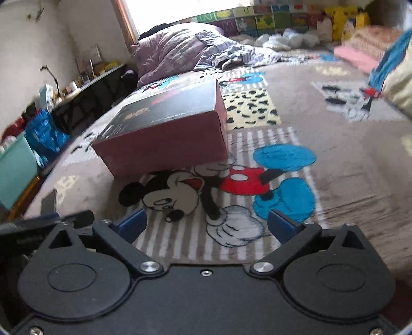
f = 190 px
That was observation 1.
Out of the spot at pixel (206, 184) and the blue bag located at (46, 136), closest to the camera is the spot at pixel (206, 184).
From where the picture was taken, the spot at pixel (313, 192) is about 256 mm away.
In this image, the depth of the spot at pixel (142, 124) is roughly 349 mm.
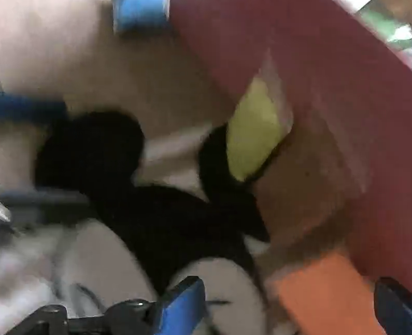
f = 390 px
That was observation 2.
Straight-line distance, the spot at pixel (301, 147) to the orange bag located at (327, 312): 69 mm.
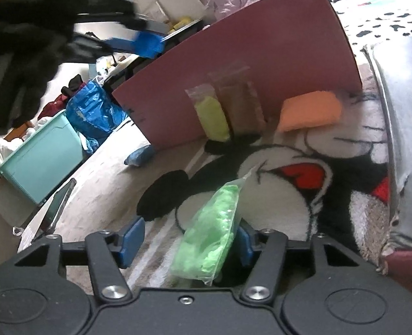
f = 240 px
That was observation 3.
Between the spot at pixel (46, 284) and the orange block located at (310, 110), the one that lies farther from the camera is the orange block located at (310, 110).
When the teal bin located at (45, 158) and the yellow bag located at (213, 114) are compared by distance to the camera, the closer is the yellow bag.
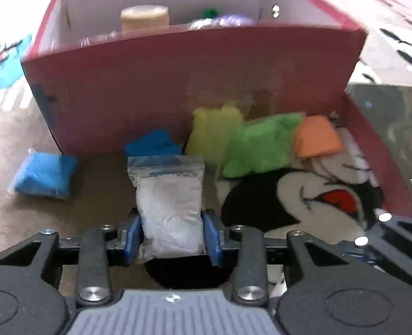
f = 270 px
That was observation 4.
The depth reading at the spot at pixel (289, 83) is 202 mm.
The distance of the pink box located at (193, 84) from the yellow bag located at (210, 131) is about 38 mm.
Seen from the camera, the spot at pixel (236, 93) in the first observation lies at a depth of 614 mm.
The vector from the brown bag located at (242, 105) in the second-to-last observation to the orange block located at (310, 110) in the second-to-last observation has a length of 62 mm.
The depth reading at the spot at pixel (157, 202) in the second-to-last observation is 224 mm.
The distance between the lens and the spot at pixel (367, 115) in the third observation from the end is 128 mm.
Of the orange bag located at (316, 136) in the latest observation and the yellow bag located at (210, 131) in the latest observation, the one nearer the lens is the yellow bag.
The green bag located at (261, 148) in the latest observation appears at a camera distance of 195 mm.
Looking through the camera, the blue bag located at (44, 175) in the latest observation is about 174 mm away.
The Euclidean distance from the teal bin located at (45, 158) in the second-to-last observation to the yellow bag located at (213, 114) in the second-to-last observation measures 1123 mm.
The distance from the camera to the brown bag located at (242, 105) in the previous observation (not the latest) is 211 mm.
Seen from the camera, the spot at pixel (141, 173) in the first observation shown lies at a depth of 408 mm.
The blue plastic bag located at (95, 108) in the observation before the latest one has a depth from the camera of 1208 mm.
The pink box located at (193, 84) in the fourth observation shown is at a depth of 174 mm.
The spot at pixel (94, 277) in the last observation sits 66 mm from the camera.
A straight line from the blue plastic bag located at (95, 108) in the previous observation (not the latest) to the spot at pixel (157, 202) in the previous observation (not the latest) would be 1190 mm long.
